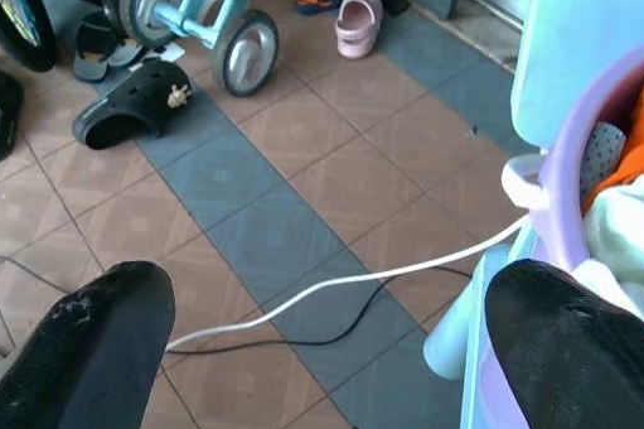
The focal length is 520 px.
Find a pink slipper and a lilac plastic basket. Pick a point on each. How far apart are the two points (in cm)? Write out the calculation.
Pink slipper: at (357, 22), depth ≈ 114.6 cm
Lilac plastic basket: at (609, 100), depth ≈ 28.3 cm
Difference across the image ≈ 44.1 cm
Depth difference = 114.6 - 28.3 = 86.3 cm
Distance = sqrt(difference across the image^2 + depth difference^2) = sqrt(44.1^2 + 86.3^2) = 96.9 cm
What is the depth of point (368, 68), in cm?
112.8
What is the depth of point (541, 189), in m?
0.262
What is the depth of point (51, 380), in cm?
6.1
